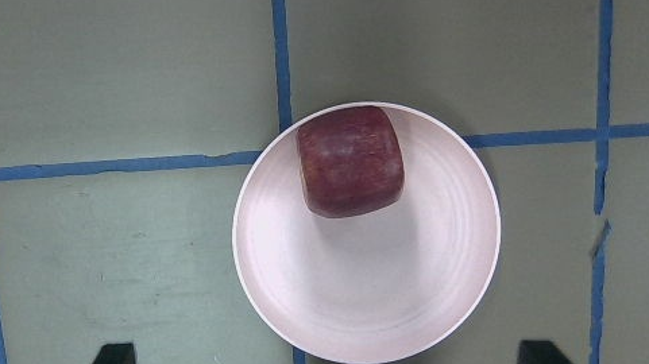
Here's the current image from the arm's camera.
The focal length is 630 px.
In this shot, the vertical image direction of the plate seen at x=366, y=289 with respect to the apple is down.
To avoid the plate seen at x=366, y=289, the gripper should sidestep left.
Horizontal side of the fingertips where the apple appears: right
